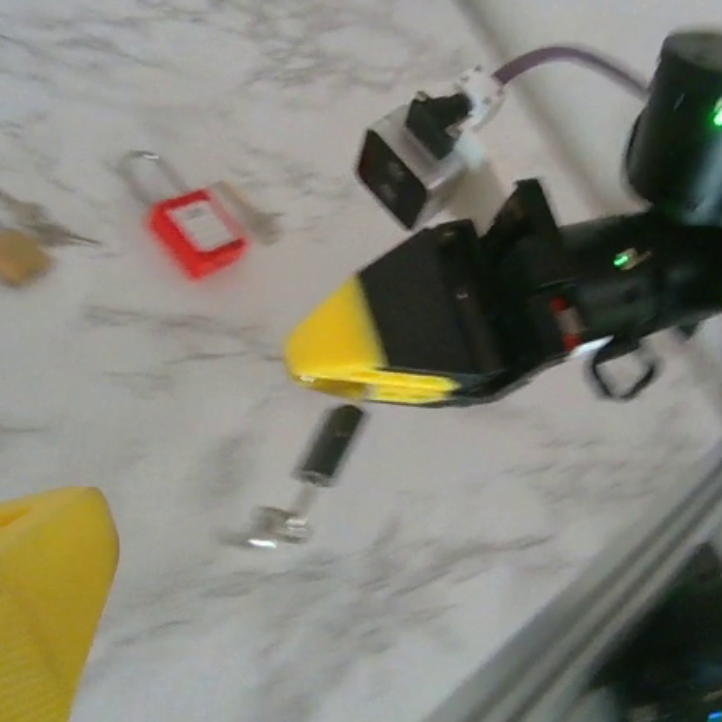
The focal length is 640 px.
**how far is the hand from the key at (311, 464) at the finger tips
A: 49 cm
B: 14 cm
C: 90 cm
D: 26 cm**
B

**distance gripper fingertips→the brass padlock at (5, 249)?
A: 31 cm
B: 16 cm**
A

**Gripper needs to go left or right to reach the red padlock at (191, 232)?
A: right
B: left**
B

**How far does the hand need to go straight ahead to be even with the red padlock at (191, 232)?
A: 52 cm
B: 28 cm**
B

